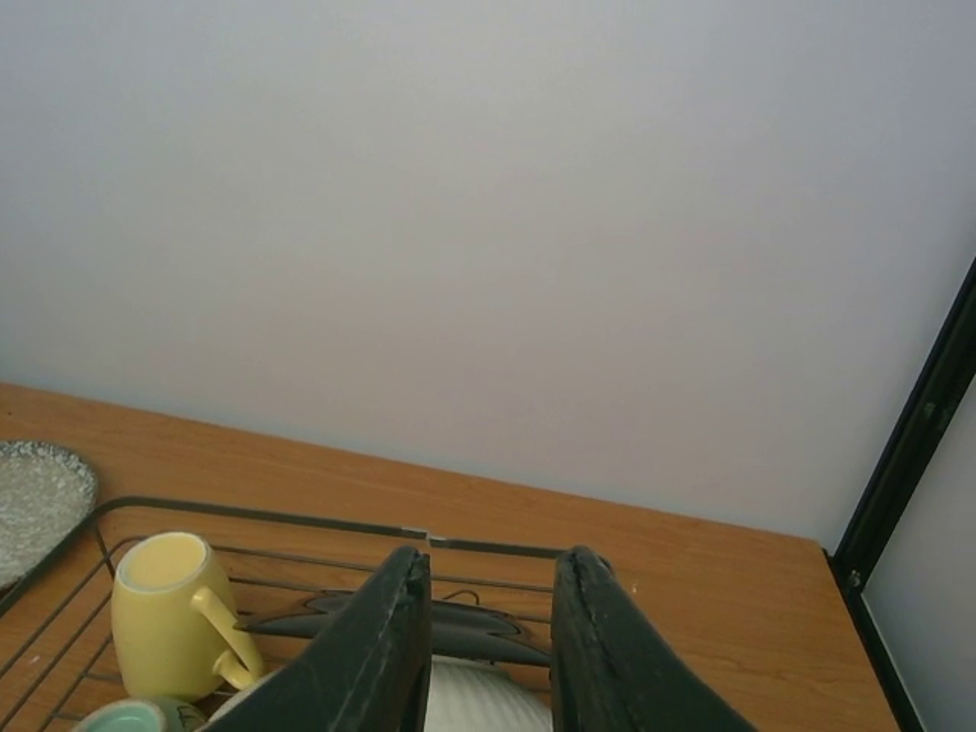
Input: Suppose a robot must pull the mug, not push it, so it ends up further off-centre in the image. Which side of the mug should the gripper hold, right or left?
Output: left
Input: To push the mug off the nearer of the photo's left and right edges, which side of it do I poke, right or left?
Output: right
